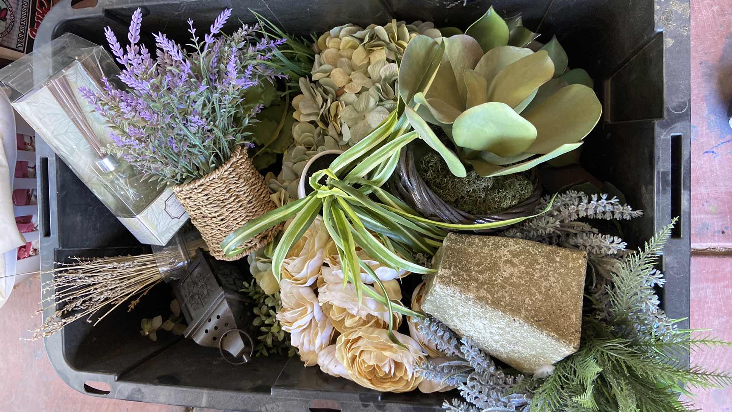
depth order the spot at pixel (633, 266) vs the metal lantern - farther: metal lantern
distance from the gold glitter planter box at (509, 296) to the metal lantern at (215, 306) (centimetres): 41
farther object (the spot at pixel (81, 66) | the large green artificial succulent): spot at pixel (81, 66)
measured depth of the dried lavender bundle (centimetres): 66
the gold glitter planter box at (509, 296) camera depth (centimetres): 48
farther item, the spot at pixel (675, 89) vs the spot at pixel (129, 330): spot at pixel (129, 330)
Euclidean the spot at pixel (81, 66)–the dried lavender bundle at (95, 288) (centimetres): 29
